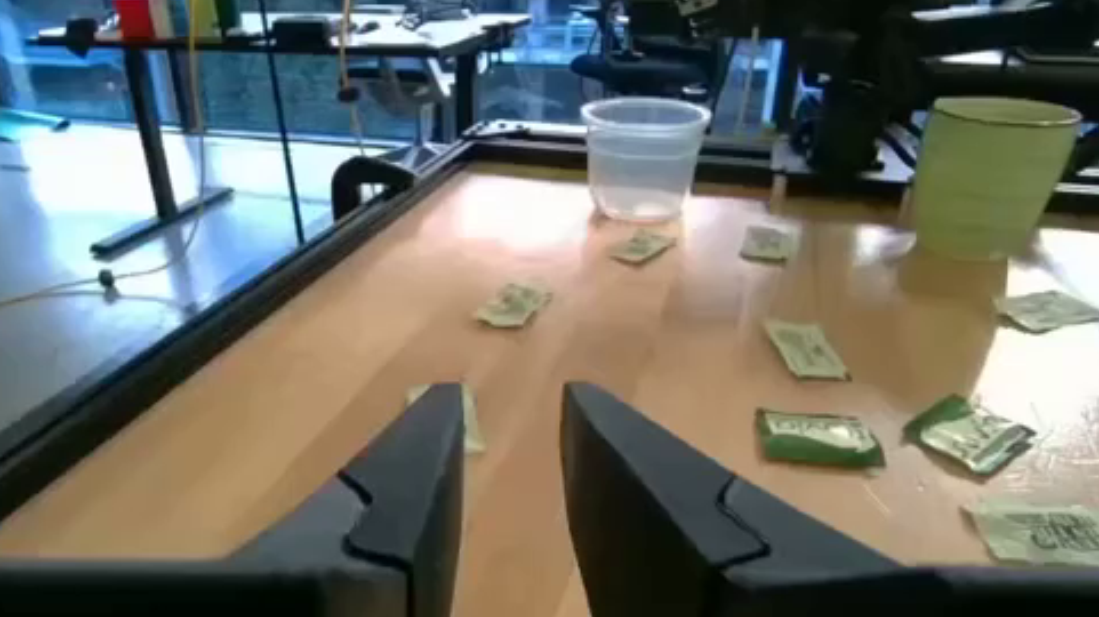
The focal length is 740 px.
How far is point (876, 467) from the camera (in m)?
0.342
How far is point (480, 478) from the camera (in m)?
0.343
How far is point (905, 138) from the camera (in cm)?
71.3
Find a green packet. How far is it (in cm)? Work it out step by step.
Location: (803, 439)
Opposite edges: (759, 434), (880, 445)
Apparent span = sqrt((880 - 759)^2 + (445 - 434)^2) = 121 px
Actual span ≈ 5.5 cm
Distance from the camera = focal length * actual span / apparent span = 740 * 5.5 / 121 = 33.6 cm
